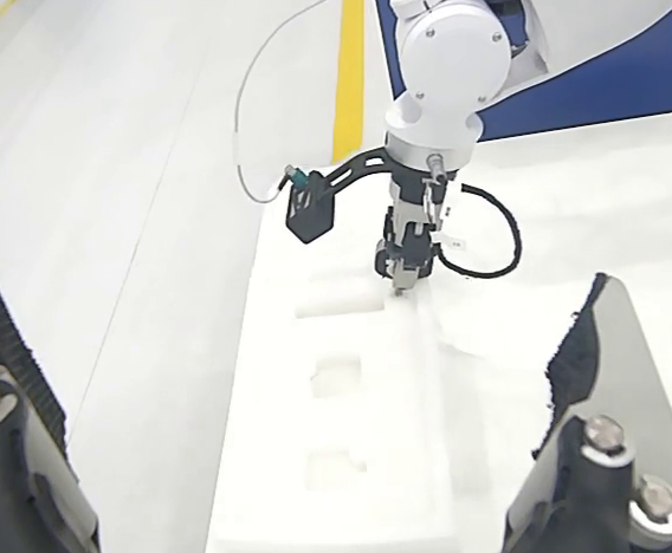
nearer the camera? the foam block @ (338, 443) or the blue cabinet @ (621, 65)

The foam block

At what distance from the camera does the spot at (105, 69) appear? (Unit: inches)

100.8 inches

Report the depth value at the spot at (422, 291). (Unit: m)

0.603 metres

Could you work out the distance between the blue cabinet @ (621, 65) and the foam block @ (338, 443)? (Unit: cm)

60.7 centimetres

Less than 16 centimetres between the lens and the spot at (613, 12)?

No

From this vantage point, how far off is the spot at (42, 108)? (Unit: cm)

246.9 centimetres

